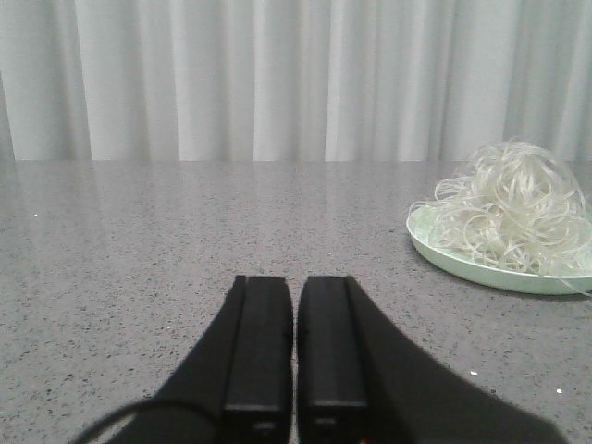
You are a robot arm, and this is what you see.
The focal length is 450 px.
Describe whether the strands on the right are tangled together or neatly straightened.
The strands are tangled together in a loose pile.

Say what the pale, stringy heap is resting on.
The pale, stringy heap is resting on a light green plate.

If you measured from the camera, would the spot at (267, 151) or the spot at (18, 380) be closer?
The spot at (18, 380)

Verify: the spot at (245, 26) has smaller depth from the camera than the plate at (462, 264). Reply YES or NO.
NO

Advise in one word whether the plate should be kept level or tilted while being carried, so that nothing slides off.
Level

